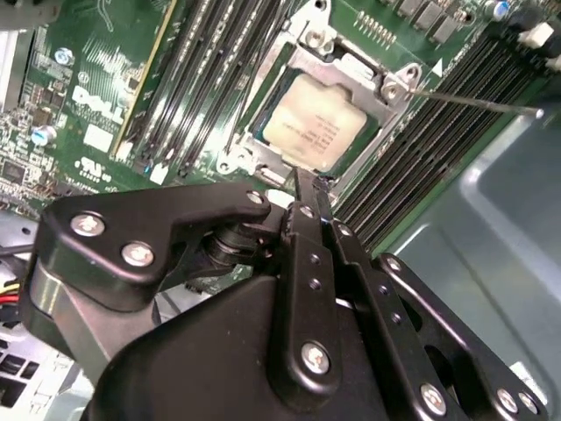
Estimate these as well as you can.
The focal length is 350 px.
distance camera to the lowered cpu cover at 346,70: 16.5 cm.
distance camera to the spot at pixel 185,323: 6.4 cm.
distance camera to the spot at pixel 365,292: 9.1 cm.
